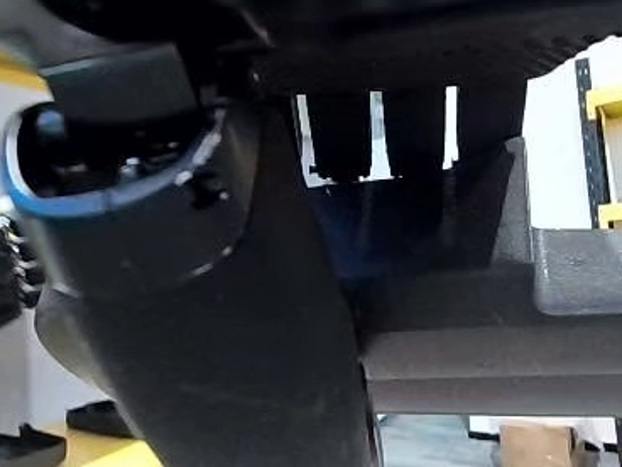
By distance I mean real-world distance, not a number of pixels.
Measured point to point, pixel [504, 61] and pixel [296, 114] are 4 centimetres apart.
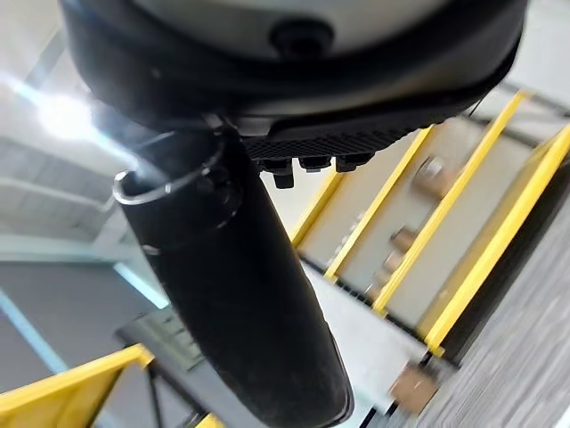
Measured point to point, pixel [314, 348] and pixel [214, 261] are 4 centimetres apart.
